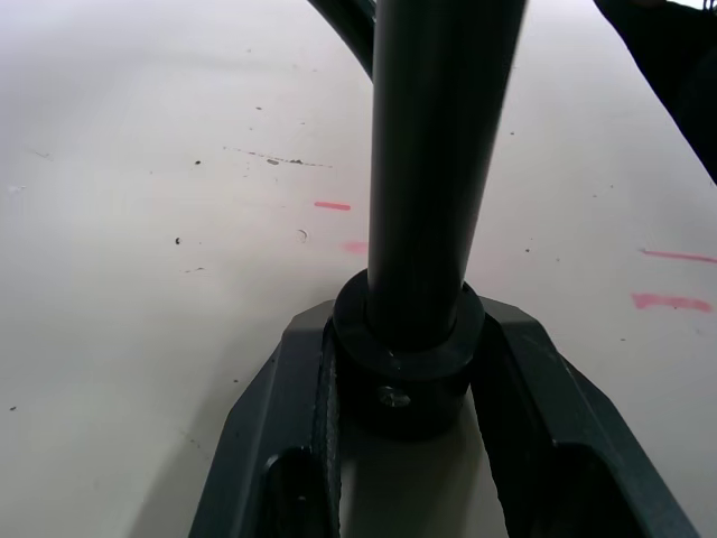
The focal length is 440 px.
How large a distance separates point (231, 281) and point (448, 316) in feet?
0.196

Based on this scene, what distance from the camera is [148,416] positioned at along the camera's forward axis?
8.6 centimetres

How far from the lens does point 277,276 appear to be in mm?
112

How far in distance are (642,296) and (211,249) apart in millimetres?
115

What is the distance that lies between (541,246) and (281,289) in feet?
0.241

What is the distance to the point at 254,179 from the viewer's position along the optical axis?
0.456 ft

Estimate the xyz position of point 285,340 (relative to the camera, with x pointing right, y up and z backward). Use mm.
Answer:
(-12, -12, -74)

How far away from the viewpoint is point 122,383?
9.0 cm

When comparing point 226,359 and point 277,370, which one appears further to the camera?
point 226,359

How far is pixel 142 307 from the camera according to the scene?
0.102 m

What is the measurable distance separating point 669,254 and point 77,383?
15.5 centimetres

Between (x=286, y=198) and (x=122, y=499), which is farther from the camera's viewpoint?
(x=286, y=198)

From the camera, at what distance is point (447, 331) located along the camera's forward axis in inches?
2.90

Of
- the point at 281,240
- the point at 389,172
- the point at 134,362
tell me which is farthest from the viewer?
the point at 281,240

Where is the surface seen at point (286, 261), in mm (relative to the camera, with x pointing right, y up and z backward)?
(-19, 2, -115)

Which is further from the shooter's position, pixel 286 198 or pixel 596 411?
pixel 286 198

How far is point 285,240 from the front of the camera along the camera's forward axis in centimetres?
12.1

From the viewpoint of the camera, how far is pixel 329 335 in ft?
0.252

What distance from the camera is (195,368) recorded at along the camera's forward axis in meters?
0.093

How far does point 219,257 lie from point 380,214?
0.215ft

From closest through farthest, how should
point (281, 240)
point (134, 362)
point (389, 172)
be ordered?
1. point (389, 172)
2. point (134, 362)
3. point (281, 240)

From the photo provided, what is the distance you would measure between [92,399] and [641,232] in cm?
15.1

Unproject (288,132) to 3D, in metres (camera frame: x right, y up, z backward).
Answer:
(-0.025, 0.048, -0.157)
